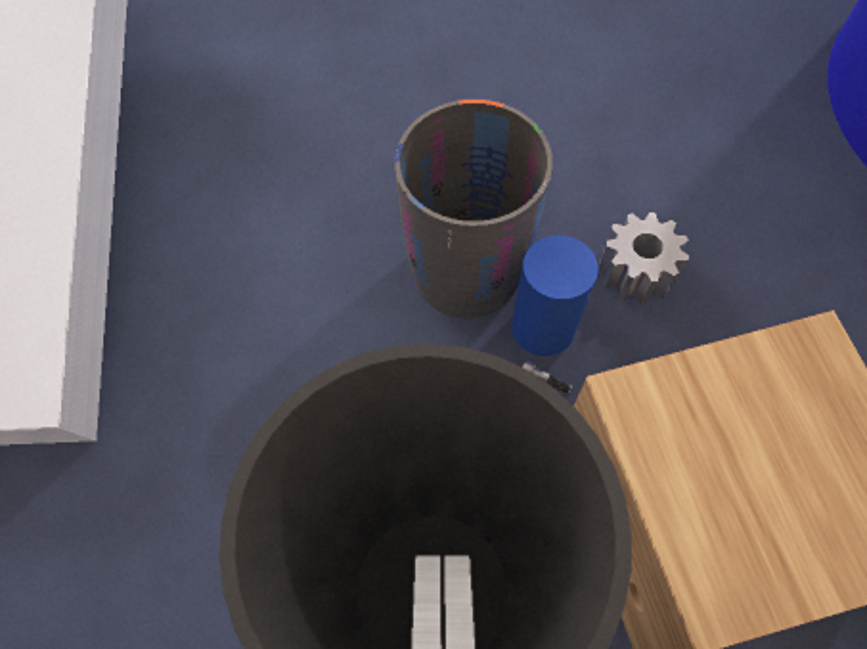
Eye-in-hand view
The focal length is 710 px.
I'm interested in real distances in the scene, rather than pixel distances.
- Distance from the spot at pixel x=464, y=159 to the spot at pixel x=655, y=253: 0.082 m
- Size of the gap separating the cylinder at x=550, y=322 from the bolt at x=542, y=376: 0.004 m
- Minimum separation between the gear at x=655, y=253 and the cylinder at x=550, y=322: 0.018 m
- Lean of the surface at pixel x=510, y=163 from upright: 1 deg
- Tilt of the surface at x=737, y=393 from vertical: 90 deg
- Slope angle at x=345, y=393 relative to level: 84 deg
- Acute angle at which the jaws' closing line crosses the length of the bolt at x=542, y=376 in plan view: 32 deg
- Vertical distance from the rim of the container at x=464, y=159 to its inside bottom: 0.062 m
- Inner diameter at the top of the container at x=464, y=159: 0.046 m
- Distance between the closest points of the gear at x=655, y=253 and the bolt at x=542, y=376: 0.043 m
